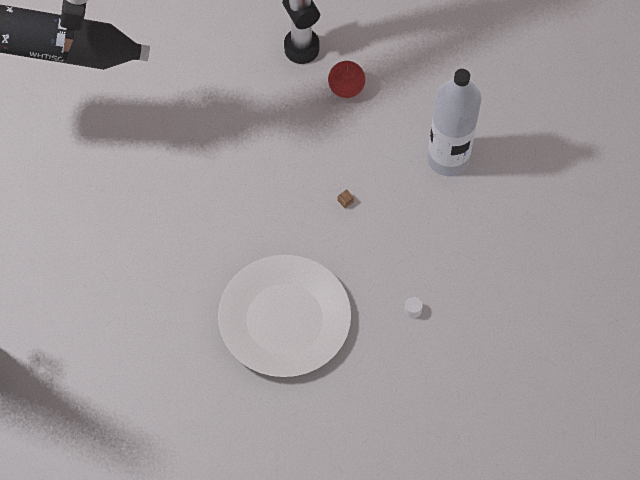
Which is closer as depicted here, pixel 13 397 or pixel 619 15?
pixel 13 397

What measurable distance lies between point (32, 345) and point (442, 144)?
0.897m

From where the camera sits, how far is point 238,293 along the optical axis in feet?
9.108

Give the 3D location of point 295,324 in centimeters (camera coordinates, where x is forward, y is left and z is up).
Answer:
(275.8, 4.8, -16.5)

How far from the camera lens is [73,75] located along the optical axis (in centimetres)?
301.9

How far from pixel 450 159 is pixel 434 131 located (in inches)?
3.17

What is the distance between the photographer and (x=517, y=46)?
3.058m

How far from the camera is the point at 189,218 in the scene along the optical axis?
286.6 cm

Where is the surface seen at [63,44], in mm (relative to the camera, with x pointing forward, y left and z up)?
(2600, 472, 360)

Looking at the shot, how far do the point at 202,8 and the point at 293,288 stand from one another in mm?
708

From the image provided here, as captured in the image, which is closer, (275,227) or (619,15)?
(275,227)

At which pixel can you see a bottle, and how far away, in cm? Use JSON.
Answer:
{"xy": [453, 124], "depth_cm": 273.1}

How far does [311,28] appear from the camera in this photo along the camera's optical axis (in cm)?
296.8

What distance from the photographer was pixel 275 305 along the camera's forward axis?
2776 mm

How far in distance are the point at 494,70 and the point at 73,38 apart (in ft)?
3.131

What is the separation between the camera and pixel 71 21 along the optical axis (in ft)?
8.244

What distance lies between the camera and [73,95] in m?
2.997

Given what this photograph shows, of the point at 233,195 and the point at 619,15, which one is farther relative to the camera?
the point at 619,15
